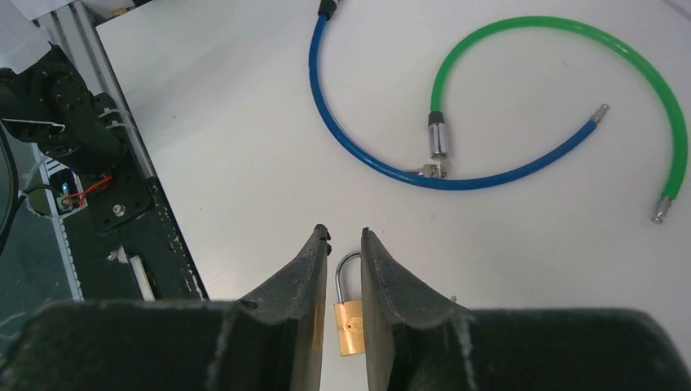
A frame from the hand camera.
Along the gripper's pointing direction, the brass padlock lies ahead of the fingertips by 0.051 metres.
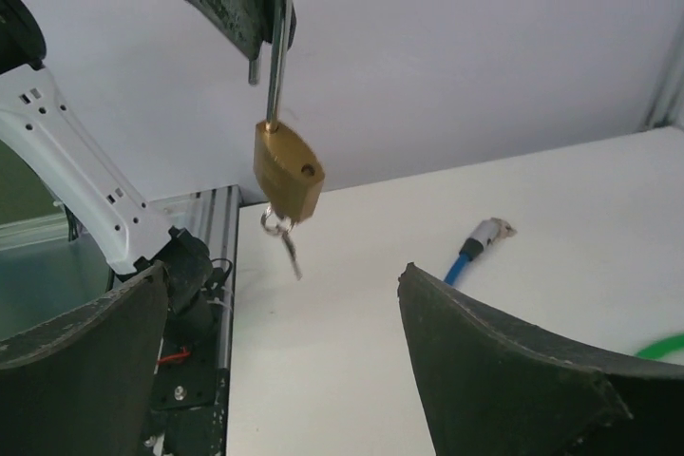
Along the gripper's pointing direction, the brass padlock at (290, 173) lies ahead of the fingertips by 0.018 metres.
